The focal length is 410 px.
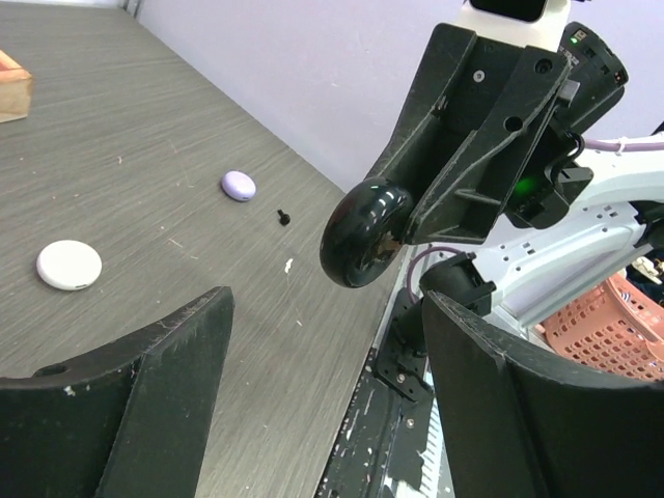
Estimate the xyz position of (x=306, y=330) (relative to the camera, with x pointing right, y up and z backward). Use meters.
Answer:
(-0.031, -0.096, -0.489)

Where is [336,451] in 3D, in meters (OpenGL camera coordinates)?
(0.004, -0.201, -0.404)

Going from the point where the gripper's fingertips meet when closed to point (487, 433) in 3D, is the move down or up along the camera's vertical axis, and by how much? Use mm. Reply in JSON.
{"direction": "down", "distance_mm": 22}

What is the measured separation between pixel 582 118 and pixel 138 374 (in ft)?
1.010

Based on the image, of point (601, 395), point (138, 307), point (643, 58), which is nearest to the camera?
point (601, 395)

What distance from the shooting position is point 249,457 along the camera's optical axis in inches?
13.86

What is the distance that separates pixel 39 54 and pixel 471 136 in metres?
0.613

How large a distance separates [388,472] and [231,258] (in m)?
0.296

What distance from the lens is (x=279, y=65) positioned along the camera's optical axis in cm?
75.9

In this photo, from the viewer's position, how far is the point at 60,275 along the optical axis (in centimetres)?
34.5

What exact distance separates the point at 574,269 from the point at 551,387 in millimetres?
830

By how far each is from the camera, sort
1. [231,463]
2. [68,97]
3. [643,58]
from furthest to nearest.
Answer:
[643,58] → [68,97] → [231,463]

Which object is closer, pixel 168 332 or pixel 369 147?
pixel 168 332

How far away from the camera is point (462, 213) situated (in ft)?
0.700

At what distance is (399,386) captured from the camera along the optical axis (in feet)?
1.657

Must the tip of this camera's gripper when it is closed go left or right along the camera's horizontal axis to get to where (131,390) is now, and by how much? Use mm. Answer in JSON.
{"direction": "left", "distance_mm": 34}

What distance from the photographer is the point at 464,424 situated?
101 mm

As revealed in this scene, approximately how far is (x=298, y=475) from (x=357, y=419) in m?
0.099

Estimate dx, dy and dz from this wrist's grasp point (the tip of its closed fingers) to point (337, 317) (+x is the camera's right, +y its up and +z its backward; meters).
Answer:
(0.009, -0.072, -0.387)

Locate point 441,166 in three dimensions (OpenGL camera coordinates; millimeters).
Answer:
(62, 48, -230)

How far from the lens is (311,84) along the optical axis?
756 mm

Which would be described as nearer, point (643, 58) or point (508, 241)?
point (508, 241)

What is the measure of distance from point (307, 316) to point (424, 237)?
1.141 ft

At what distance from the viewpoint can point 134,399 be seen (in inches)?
2.88

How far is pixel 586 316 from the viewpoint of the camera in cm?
80.0

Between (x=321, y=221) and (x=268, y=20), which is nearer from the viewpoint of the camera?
(x=321, y=221)

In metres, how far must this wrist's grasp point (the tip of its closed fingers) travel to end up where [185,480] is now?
0.072
